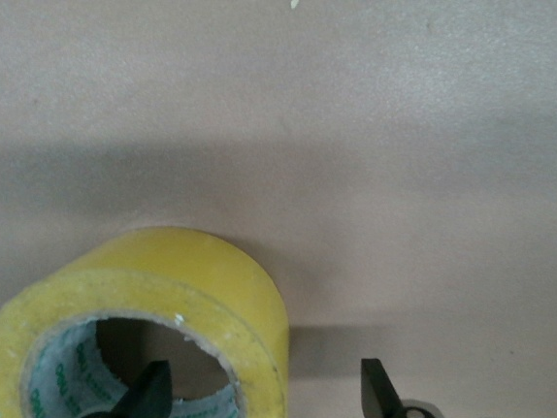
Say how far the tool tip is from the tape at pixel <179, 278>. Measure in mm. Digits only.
71
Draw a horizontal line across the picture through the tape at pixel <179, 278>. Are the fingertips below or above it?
below
